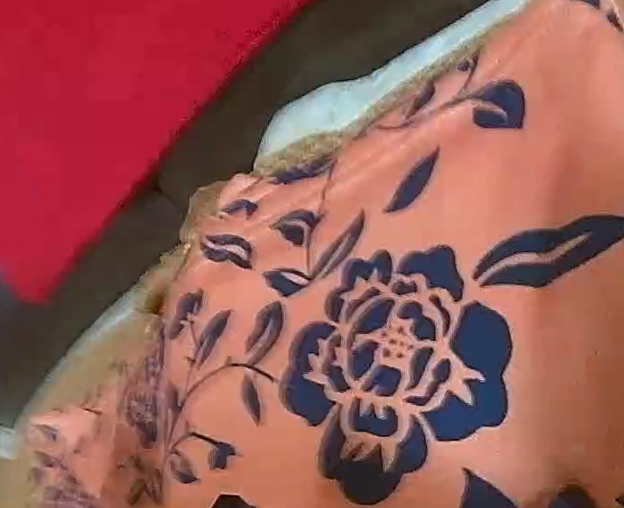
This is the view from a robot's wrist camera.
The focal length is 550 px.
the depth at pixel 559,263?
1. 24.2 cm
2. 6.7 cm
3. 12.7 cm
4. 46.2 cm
3. 12.7 cm

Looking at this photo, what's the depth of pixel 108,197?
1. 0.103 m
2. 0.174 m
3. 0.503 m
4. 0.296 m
3. 0.503 m

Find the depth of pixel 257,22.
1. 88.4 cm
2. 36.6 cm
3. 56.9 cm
2. 36.6 cm

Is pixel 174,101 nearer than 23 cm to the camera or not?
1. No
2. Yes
1. No

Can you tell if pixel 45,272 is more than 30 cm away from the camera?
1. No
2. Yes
2. Yes

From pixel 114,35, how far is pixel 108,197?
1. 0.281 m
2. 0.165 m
2. 0.165 m

